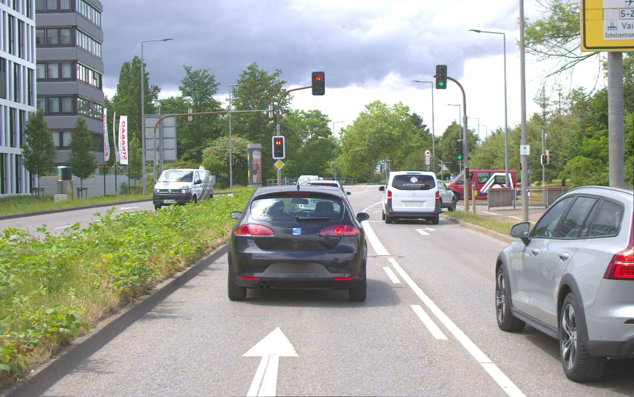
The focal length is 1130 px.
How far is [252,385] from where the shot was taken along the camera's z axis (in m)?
8.40

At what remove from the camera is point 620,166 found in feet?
139

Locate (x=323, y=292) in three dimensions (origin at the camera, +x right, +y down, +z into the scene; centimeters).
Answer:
(10, 115, 1331)

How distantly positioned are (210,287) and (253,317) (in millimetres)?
3240

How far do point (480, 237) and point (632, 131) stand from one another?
11.7 metres

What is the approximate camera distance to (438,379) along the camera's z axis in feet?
28.8

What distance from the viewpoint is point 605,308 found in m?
7.70

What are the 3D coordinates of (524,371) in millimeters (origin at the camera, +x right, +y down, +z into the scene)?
(1699, 1420, 9163)

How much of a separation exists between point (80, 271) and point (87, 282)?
316 mm

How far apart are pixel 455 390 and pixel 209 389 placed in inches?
71.4

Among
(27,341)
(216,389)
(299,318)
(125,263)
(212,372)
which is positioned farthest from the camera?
(125,263)

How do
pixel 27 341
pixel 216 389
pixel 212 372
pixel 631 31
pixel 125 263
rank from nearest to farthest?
pixel 27 341 → pixel 216 389 → pixel 212 372 → pixel 125 263 → pixel 631 31

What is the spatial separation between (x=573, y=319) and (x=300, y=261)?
4757mm

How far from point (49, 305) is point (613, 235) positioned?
16.2ft

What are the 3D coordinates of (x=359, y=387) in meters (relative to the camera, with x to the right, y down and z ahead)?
(0.33, 1.42, 8.37)

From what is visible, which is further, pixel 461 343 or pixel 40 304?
pixel 461 343

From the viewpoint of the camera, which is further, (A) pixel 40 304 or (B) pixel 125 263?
(B) pixel 125 263

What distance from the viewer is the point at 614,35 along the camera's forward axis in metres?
22.5

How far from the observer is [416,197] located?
38.8 meters

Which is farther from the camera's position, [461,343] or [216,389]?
[461,343]

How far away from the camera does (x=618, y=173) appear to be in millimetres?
40104

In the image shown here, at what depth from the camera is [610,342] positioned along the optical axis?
25.2 feet

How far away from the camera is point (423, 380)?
8778 mm
